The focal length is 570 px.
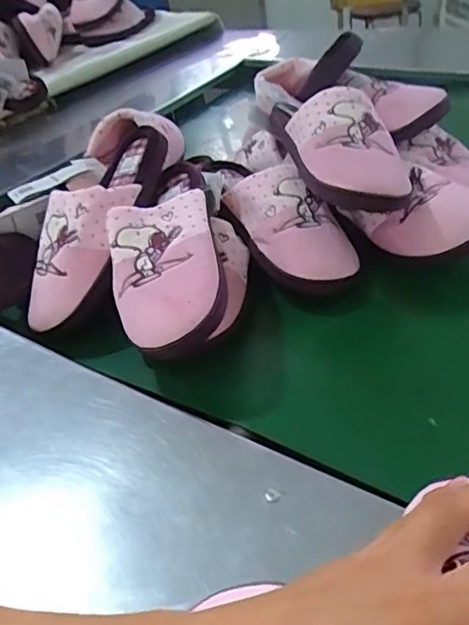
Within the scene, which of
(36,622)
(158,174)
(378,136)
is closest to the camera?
(36,622)

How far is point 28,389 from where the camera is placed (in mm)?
487

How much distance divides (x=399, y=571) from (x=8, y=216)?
559mm

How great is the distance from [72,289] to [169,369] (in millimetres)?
128

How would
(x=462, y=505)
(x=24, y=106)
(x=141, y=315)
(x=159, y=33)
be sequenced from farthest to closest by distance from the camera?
(x=159, y=33) > (x=24, y=106) > (x=141, y=315) > (x=462, y=505)

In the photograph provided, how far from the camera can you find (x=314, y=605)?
21.2 centimetres

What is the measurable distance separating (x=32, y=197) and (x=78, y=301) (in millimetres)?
167

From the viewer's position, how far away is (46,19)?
3.788 ft

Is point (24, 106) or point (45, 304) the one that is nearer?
point (45, 304)

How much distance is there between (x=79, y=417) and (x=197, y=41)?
1062mm

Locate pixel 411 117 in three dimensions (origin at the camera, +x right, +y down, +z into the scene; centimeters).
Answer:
(19.0, -21.0, 61.3)

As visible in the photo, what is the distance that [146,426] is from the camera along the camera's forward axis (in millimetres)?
433

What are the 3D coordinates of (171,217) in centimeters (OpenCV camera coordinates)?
(-5.8, -8.7, 51.6)

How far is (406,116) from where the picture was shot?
61.8 cm

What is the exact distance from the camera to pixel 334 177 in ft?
1.646

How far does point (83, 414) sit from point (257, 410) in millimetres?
140

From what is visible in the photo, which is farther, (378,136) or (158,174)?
(158,174)

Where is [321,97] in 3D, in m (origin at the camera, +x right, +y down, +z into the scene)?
(0.086, -0.211, 0.558)

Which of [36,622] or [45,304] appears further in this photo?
[45,304]

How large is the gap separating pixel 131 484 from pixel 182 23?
1135 millimetres

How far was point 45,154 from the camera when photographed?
105.2cm

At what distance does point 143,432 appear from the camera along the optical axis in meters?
0.430

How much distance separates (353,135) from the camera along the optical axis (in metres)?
0.526
